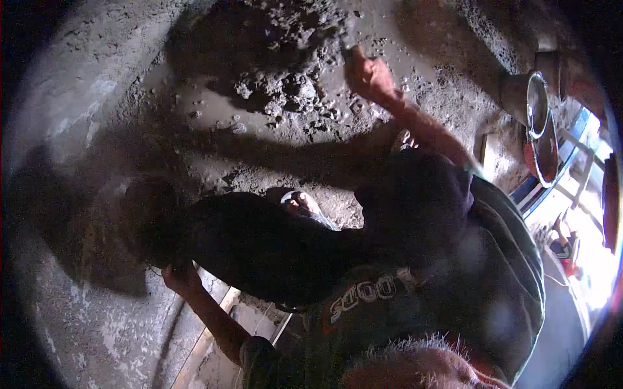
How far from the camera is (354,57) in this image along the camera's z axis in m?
0.289

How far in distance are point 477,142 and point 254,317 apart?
4.564 ft

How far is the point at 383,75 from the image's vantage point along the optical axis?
0.957 feet

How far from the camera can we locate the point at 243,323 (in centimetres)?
90.6

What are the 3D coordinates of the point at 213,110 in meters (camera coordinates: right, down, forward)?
(-0.281, -0.263, 0.479)

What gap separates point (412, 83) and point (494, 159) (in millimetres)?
522

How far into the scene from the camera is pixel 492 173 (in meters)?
0.607

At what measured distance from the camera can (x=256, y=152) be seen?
0.565 m

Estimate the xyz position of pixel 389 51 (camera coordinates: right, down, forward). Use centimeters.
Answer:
(20.4, -39.6, 38.1)

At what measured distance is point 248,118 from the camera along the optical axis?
503 mm

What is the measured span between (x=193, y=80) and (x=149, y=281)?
2.186ft

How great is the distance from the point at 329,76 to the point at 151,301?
896mm

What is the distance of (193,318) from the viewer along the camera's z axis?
0.604 m

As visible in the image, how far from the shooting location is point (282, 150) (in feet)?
1.850

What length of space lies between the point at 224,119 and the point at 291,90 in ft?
0.697

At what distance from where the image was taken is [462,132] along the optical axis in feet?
1.669

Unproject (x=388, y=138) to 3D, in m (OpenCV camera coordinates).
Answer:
(0.220, -0.184, 0.525)

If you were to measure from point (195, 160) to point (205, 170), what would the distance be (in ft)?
0.167
